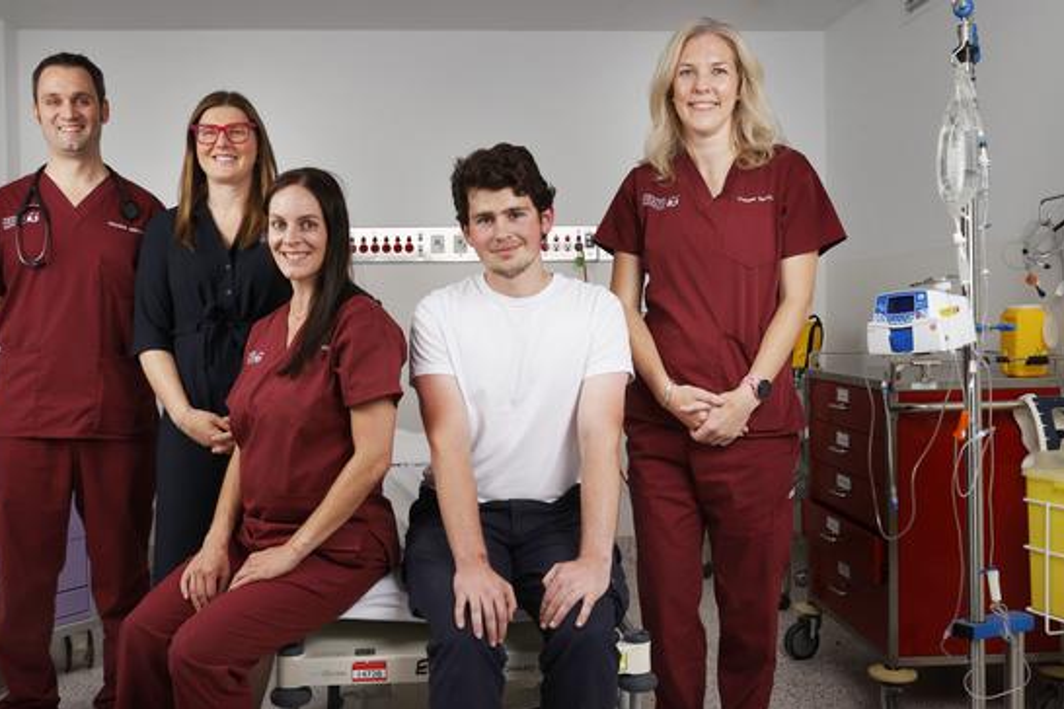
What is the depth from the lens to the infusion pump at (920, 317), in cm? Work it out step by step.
Edges: (867, 327), (974, 323)
Real span parallel to the image plane ~ 20.3 cm
Span in pixels = sqrt((974 - 867)**2 + (327 - 323)**2) = 107 px
Focal length ~ 970 px
Depth = focal length * real span / span in pixels = 970 * 20.3 / 107 = 184.0 cm
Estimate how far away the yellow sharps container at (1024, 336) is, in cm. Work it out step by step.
Edges: (1024, 304), (1024, 377)
Real span parallel to the image plane ~ 17.8 cm
Span in pixels = 377 - 304 = 73 px
Depth = focal length * real span / span in pixels = 970 * 17.8 / 73 = 236.5 cm
